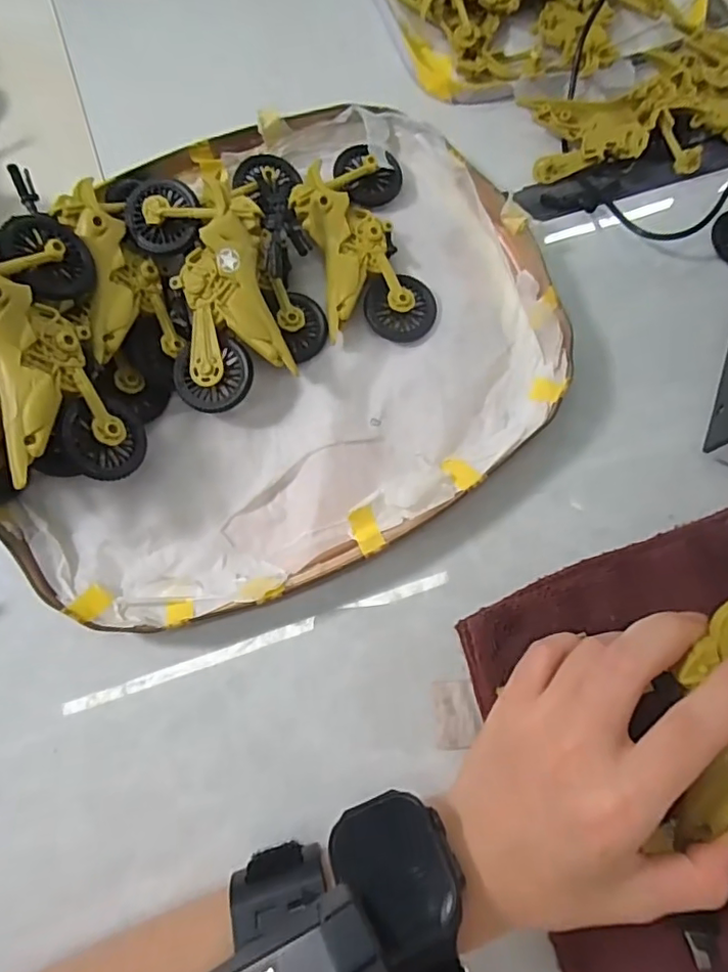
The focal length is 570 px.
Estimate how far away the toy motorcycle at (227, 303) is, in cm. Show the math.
Endpoints: (159, 189), (211, 413)
Physical span: about 11.5 cm
Span in pixels = sqrt((211 - 159)^2 + (413 - 189)^2) = 230 px
Depth = focal length * physical span / span in pixels = 570 * 11.5 / 230 = 28.5 cm
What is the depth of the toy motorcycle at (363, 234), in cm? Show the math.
Endpoints: (349, 148), (403, 345)
Physical span: about 11.0 cm
Span in pixels = sqrt((403 - 349)^2 + (345 - 148)^2) = 204 px
Depth = focal length * physical span / span in pixels = 570 * 11.0 / 204 = 30.7 cm
